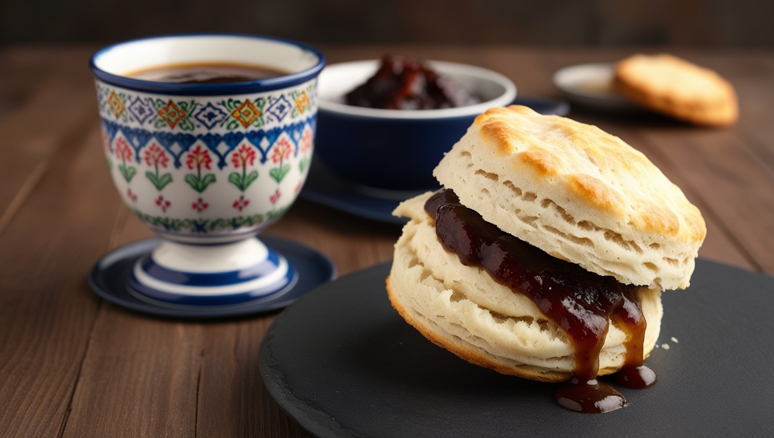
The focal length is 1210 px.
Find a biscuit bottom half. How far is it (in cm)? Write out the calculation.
Location: (489, 311)
Edge pixels: (391, 272), (621, 365)
Apparent size = √((621 - 391)² + (365 - 272)²) = 248 px
Physical size ≈ 7.4 cm
Depth = focal length · physical size / apparent size = 1210 · 7.4 / 248 = 36.1 cm
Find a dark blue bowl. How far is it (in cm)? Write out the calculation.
Location: (395, 130)
Edge pixels: (315, 146), (515, 96)
Apparent size = √((515 - 315)² + (146 - 96)²) = 206 px
Physical size ≈ 8.7 cm
Depth = focal length · physical size / apparent size = 1210 · 8.7 / 206 = 51.1 cm
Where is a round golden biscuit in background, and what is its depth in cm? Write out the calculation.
Location: (678, 88)
Edge pixels: (616, 68), (739, 110)
Apparent size = √((739 - 616)² + (110 - 68)²) = 130 px
Physical size ≈ 7.0 cm
Depth = focal length · physical size / apparent size = 1210 · 7.0 / 130 = 65.2 cm
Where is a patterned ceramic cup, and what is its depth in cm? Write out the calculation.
Location: (206, 155)
Edge pixels: (204, 304), (211, 34)
Apparent size = √((211 - 204)² + (304 - 34)²) = 270 px
Physical size ≈ 9.3 cm
Depth = focal length · physical size / apparent size = 1210 · 9.3 / 270 = 41.7 cm
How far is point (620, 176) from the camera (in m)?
0.36
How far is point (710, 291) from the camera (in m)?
0.41
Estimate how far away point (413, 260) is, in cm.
38.3
